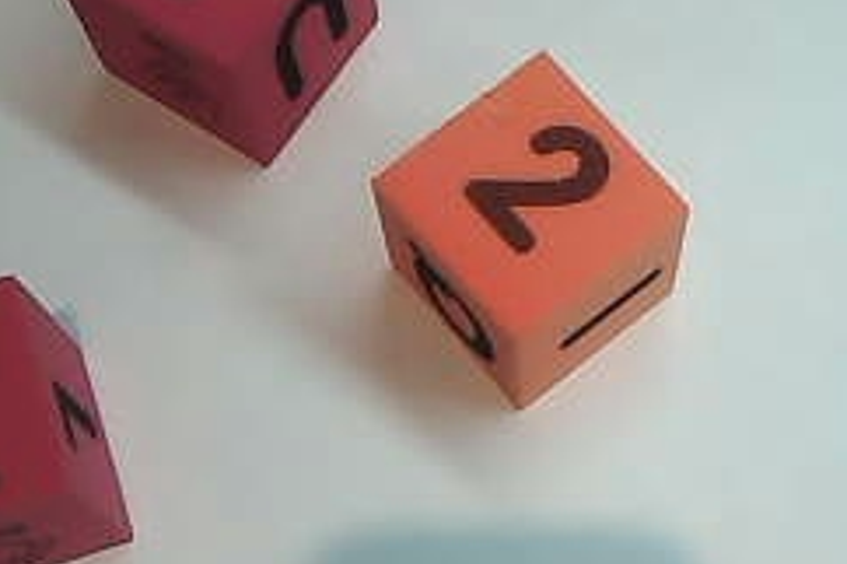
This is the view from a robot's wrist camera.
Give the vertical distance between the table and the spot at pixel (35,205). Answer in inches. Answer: 0.0 inches.
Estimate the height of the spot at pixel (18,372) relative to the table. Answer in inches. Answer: 2.0 inches.
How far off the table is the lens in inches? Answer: 14.7 inches.
